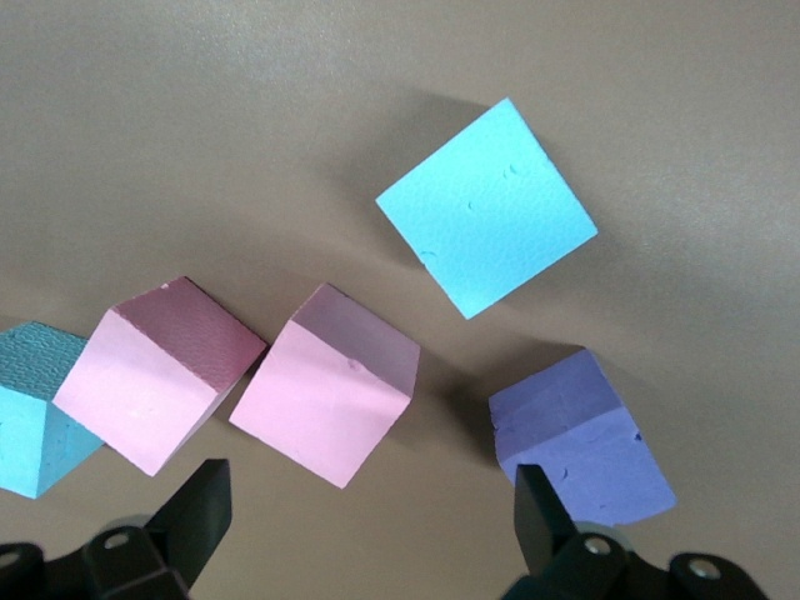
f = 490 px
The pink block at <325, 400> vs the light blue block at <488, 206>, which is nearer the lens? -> The light blue block
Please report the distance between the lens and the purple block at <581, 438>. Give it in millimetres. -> Around 209 millimetres
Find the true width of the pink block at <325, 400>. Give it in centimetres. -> Around 6.1 centimetres
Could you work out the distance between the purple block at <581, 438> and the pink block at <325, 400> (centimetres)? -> Around 11.2 centimetres
